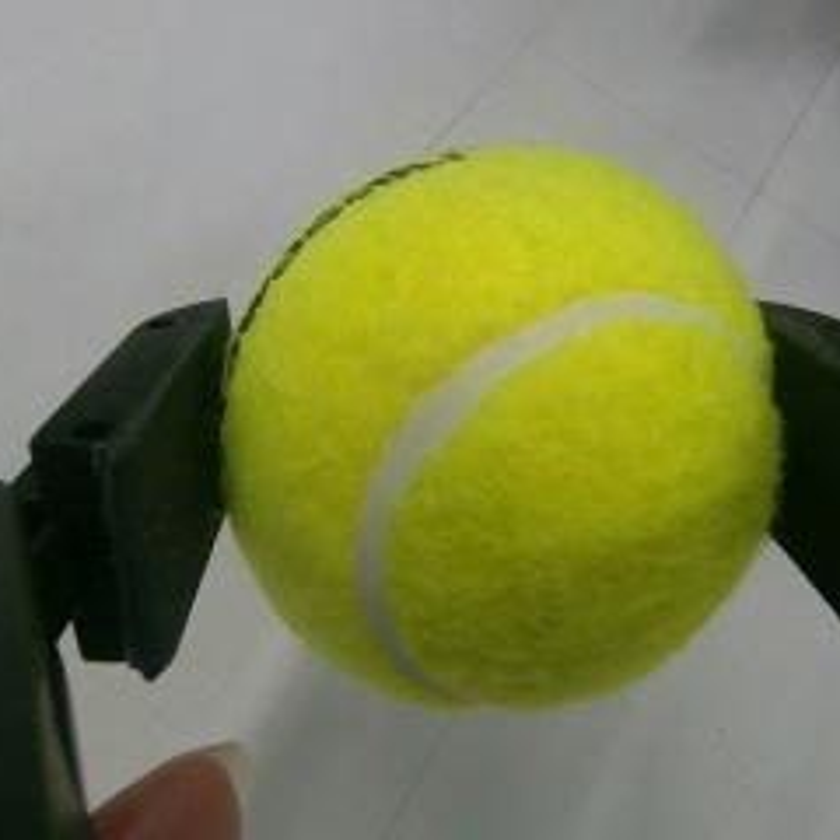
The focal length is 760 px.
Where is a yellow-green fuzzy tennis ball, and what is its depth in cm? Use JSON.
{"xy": [502, 418], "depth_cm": 7.4}
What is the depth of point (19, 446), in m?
0.174
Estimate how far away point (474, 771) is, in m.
0.167
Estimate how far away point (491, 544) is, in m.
0.076
